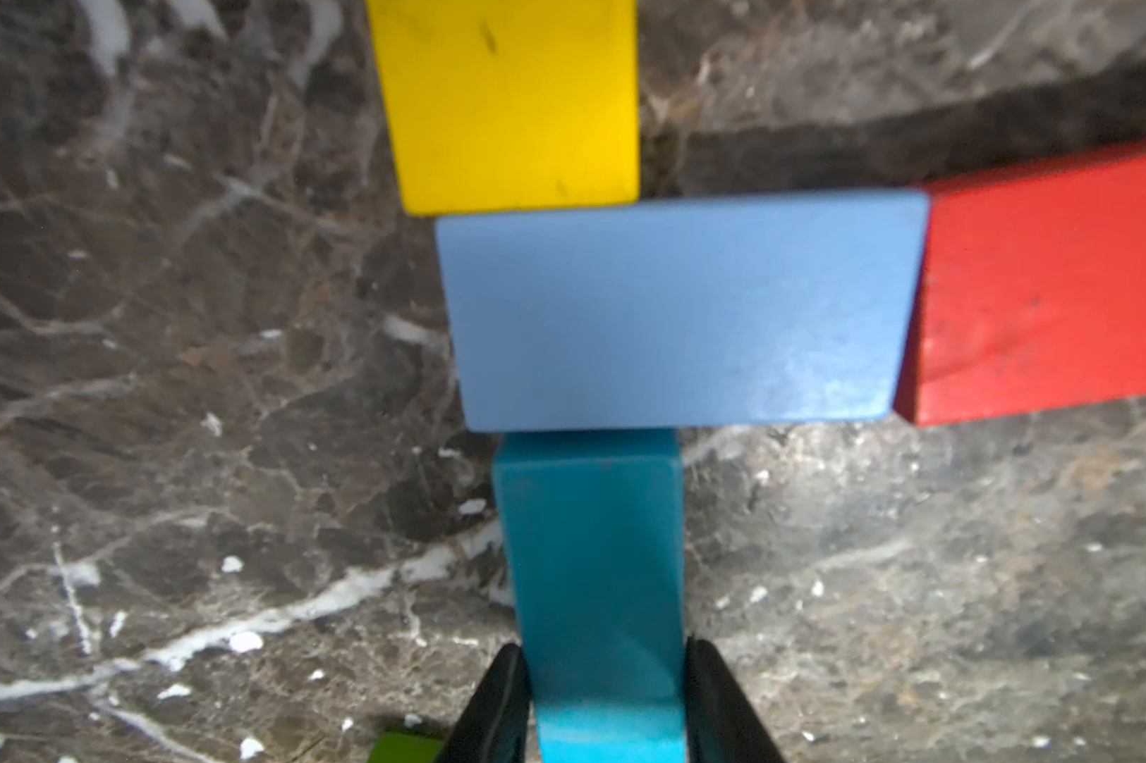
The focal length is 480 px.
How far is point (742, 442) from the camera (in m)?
0.083
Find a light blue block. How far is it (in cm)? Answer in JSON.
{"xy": [673, 311], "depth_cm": 6.0}
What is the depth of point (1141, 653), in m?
0.096
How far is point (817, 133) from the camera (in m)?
0.066
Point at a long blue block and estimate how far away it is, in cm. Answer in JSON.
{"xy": [594, 567], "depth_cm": 7.7}
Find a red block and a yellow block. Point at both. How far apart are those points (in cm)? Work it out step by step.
Red block: pixel (1107, 289), depth ≈ 5.7 cm
Yellow block: pixel (514, 91), depth ≈ 5.3 cm
Difference across the image ≈ 7.4 cm
Depth difference = 5.7 − 5.3 = 0.4 cm
Total distance = √(difference across the image² + depth difference²) = √(7.4² + 0.4²) = 7.4 cm
